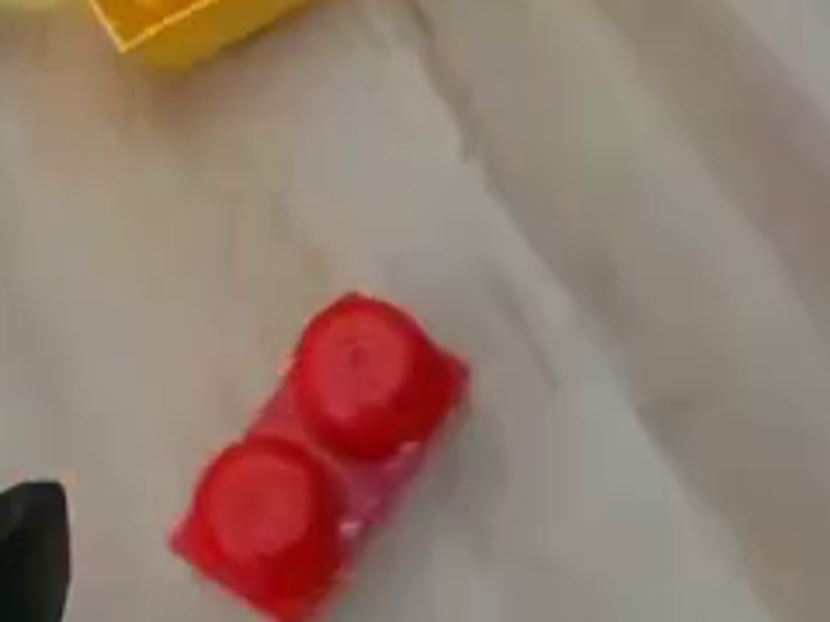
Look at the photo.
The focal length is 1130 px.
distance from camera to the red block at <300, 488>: 20.0 centimeters
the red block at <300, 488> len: 5.9 centimeters
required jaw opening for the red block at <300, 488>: 3.1 centimeters
